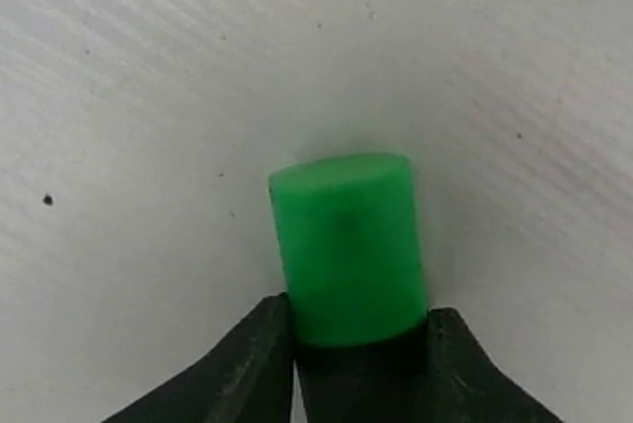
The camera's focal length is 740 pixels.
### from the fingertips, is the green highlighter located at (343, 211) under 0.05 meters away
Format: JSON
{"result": true}

